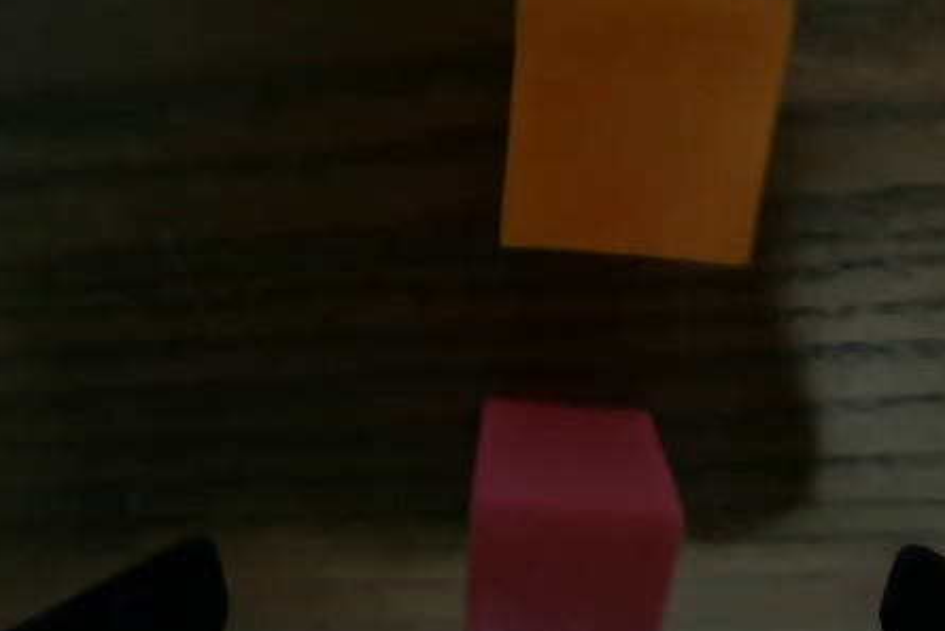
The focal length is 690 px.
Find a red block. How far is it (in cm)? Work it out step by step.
Location: (576, 510)
Endpoints: (473, 528), (680, 539)
Size in pixels = √((680 − 473)² + (539 − 528)²) = 207 px
Actual size ≈ 2.4 cm
Distance = focal length × actual size / size in pixels = 690 × 2.4 / 207 = 8.0 cm
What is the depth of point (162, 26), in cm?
8.6
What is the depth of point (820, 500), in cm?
11.3
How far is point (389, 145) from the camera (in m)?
0.092
